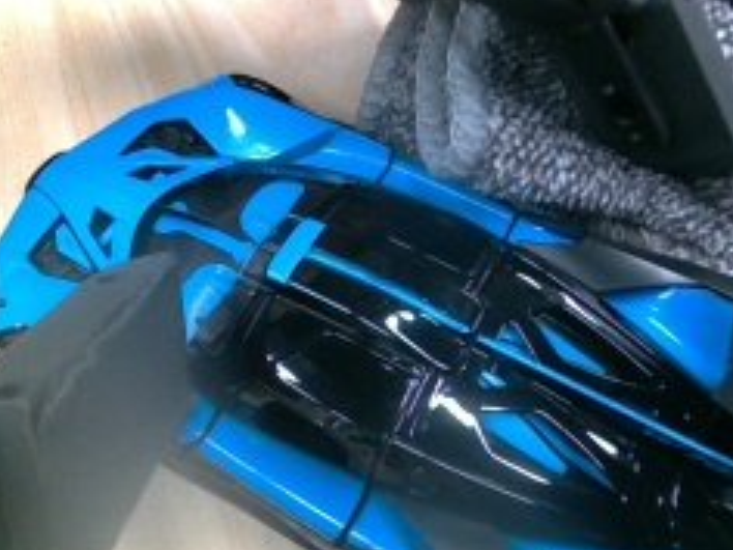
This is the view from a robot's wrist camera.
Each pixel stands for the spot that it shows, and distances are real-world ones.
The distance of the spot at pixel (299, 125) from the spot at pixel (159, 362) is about 5.8 centimeters.
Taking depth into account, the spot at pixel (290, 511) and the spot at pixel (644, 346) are 5.4 centimeters apart.
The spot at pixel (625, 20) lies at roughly 8.9 centimeters from the camera.
